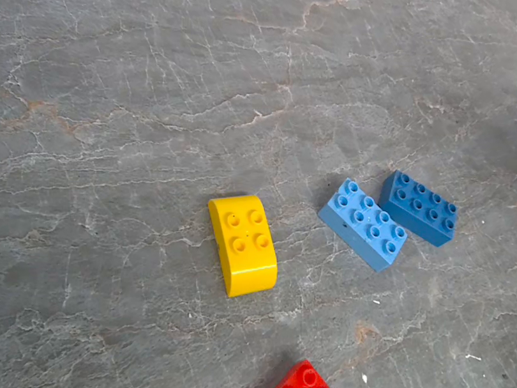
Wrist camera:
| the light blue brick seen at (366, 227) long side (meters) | 0.063 |
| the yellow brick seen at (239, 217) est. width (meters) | 0.034 |
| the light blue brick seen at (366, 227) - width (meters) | 0.036 |
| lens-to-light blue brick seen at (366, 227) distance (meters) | 0.319 |
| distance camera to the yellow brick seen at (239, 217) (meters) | 0.278 |
